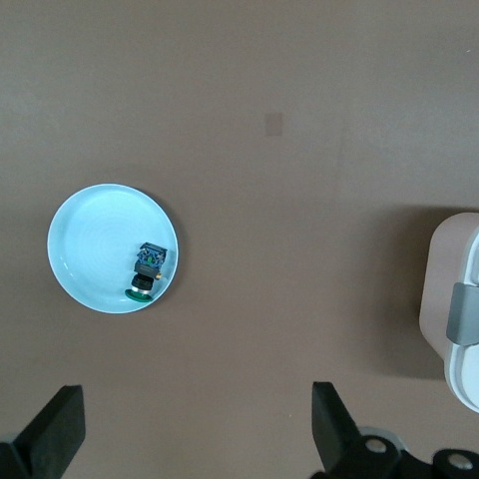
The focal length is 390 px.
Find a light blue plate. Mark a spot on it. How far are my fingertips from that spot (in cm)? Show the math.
Where the fingertips would meet: pixel (200, 390), depth: about 16.4 cm
Light blue plate: pixel (100, 227), depth: about 54.5 cm
Forward = object depth - fingertip depth = 54.5 - 16.4 = 38.1 cm
Right of the fingertips: about -16.5 cm
Down from the fingertips: about -8.6 cm
Total distance = sqrt(forward^2 + right^2 + down^2) = sqrt(38.1^2 + (-16.5)^2 + (-8.6)^2) = 42.4 cm
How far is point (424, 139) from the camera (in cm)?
51.1
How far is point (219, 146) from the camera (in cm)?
52.2
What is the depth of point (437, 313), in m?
0.477
